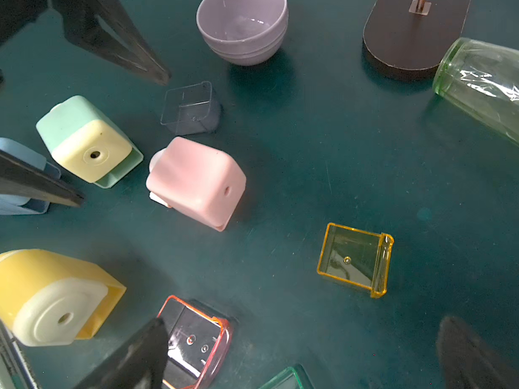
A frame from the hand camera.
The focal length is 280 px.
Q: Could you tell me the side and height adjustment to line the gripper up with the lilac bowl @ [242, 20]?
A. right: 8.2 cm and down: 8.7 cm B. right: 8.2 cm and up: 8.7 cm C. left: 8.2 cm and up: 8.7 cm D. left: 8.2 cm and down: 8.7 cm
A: C.
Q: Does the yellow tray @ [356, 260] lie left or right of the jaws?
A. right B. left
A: A.
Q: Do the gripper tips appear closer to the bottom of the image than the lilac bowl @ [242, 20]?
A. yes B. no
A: A.
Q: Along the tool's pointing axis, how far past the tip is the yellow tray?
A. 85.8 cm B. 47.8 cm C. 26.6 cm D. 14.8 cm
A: D.
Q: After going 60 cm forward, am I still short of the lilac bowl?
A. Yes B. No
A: B.
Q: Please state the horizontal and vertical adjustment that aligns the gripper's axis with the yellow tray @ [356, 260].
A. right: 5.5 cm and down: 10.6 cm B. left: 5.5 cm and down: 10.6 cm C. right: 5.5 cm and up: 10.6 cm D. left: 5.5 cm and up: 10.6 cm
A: A.
